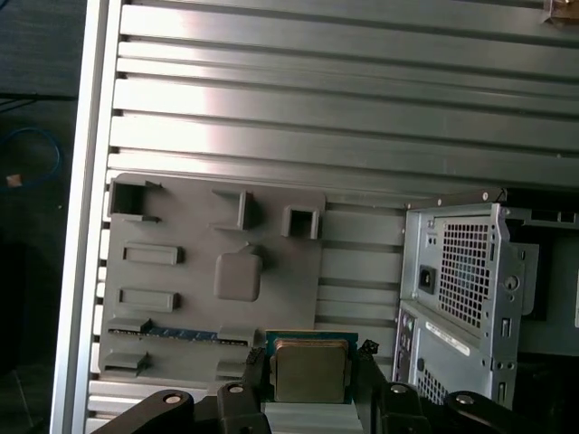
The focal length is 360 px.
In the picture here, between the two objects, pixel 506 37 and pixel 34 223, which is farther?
pixel 34 223

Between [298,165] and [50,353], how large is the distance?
1.279 meters

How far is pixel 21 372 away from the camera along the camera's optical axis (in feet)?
3.987

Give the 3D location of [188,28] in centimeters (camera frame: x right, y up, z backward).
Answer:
(-10.6, 20.7, -37.9)

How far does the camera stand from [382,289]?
381 mm

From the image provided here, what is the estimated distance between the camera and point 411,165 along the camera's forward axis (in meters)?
0.382

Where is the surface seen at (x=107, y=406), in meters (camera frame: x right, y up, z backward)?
(-0.191, -0.195, -0.375)

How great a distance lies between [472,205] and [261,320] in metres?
0.229

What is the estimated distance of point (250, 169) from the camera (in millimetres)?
380

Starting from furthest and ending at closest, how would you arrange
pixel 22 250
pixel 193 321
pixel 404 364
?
pixel 22 250 → pixel 193 321 → pixel 404 364

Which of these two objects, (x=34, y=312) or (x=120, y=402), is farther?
(x=34, y=312)

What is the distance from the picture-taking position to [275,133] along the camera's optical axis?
380 millimetres

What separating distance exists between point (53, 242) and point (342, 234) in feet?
3.944

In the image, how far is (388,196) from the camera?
0.382 metres

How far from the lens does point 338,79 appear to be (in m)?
0.382

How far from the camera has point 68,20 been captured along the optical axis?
123.8cm

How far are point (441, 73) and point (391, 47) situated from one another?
0.062 m
